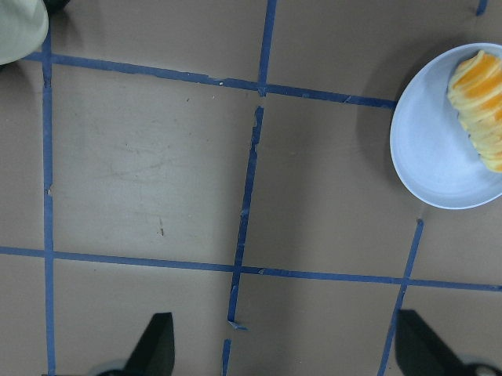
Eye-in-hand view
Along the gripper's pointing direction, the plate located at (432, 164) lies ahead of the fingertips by 31.4 cm.
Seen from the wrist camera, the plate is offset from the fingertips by 21.9 cm right.
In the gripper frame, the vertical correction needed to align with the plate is 5.7 cm up.
